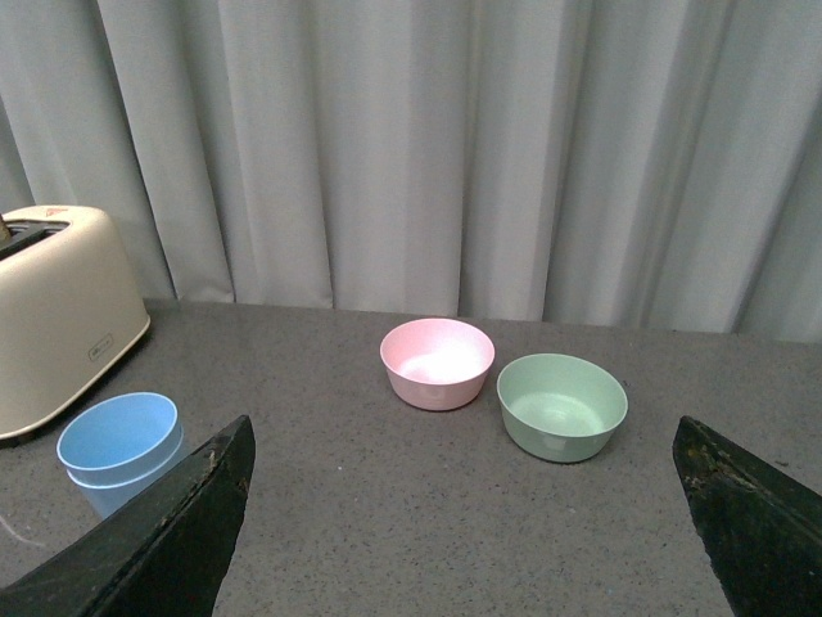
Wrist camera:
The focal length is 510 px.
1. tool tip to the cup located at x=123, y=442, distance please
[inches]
The fingertips are 15.0 inches from the cup located at x=123, y=442.
